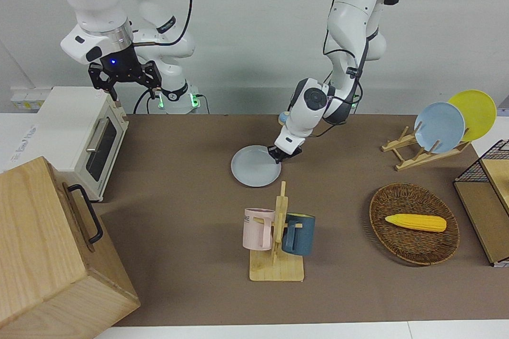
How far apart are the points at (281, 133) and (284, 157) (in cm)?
17.1
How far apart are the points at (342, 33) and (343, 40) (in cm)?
2.1
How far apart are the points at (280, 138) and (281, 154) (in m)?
0.14
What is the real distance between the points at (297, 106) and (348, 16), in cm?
27.7
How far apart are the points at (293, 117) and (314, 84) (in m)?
0.12
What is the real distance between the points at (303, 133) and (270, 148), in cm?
16.7
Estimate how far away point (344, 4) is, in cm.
79.6
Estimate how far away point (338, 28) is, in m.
0.82
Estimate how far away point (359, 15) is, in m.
0.80
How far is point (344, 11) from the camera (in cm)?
79.7
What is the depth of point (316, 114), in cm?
80.9
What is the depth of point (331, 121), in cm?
91.4
